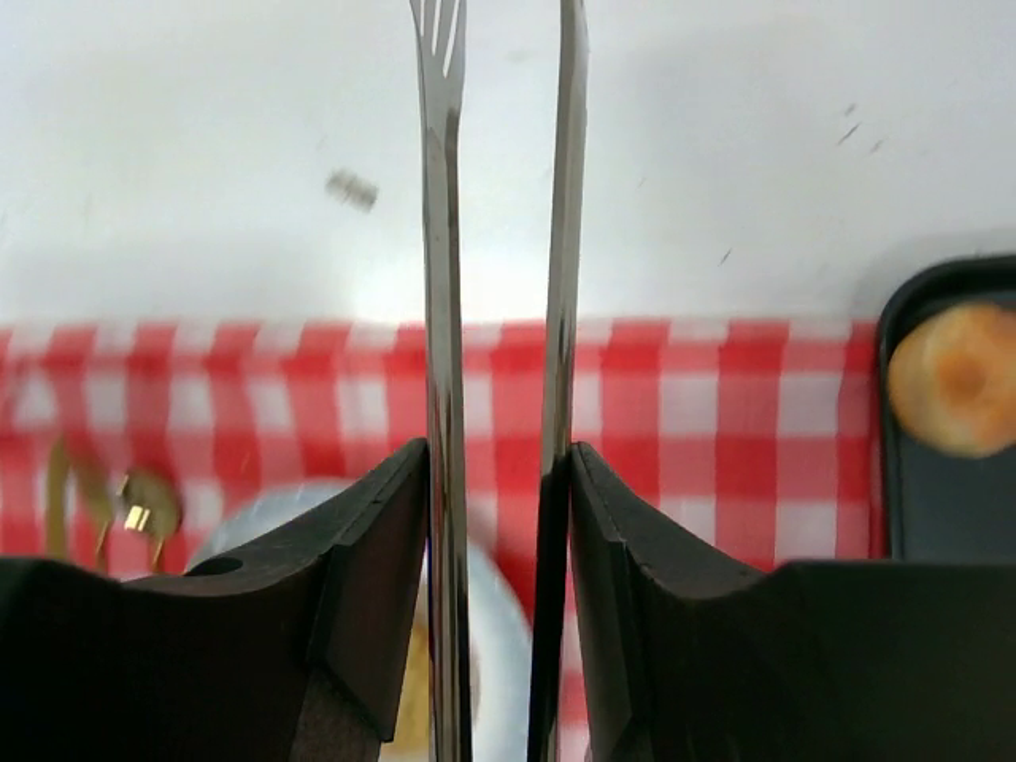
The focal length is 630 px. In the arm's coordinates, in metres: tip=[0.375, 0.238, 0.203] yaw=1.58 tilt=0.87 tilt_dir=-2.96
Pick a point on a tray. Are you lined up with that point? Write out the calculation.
Tray: pixel (950, 507)
Spot straight below the gripper: (583, 406)
Error right in the picture ≈ 0.172 m
Error up in the picture ≈ -0.046 m
Picture right, in the arm's axes = (cos(yaw), sin(yaw)) = (cos(1.58), sin(1.58)) = (-0.009, 1.000)
Picture up, in the arm's axes = (-sin(yaw), cos(yaw)) = (-1.000, -0.009)
Move = error right * picture right + error up * picture up = 0.172 * (-0.009, 1.000) + (-0.046) * (-1.000, -0.009) = (0.044, 0.172) m
Goal = tip + move = (0.375, 0.238) + (0.044, 0.172) = (0.419, 0.410) m
Distance to move = sqrt(0.044^2 + 0.172^2) = 0.178 m
Lined up (within 0.02 m)? 0.178 >= 0.02, so no
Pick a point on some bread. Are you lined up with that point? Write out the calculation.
Bread: pixel (950, 381)
Spot straight below the gripper: (583, 406)
Error right in the picture ≈ 0.154 m
Error up in the picture ≈ 0.015 m
Picture right, in the arm's axes = (cos(yaw), sin(yaw)) = (cos(1.58), sin(1.58)) = (-0.009, 1.000)
Picture up, in the arm's axes = (-sin(yaw), cos(yaw)) = (-1.000, -0.009)
Move = error right * picture right + error up * picture up = 0.154 * (-0.009, 1.000) + 0.015 * (-1.000, -0.009) = (-0.016, 0.154) m
Goal = tip + move = (0.375, 0.238) + (-0.016, 0.154) = (0.359, 0.392) m
Distance to move = sqrt((-0.016)^2 + 0.154^2) = 0.155 m
Lined up (within 0.02 m)? 0.155 >= 0.02, so no
